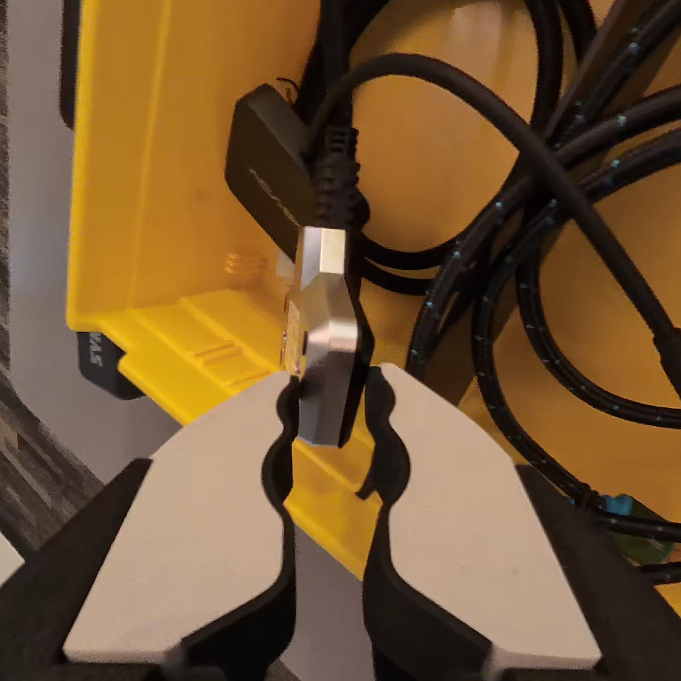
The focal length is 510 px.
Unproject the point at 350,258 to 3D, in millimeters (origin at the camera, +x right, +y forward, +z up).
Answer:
(3, 154, 22)

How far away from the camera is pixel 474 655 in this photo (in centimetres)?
5.9

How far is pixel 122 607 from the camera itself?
6.3cm

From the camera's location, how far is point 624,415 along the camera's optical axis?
16.3cm

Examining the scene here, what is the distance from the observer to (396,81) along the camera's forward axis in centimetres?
22.6

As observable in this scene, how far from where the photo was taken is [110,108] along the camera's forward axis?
7.37 inches

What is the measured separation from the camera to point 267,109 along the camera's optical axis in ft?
0.637

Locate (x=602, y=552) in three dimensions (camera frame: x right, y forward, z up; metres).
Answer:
(0.040, 0.073, -0.033)

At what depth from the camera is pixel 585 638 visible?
60 millimetres

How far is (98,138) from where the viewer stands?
18.8 centimetres

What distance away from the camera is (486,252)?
14.3 centimetres
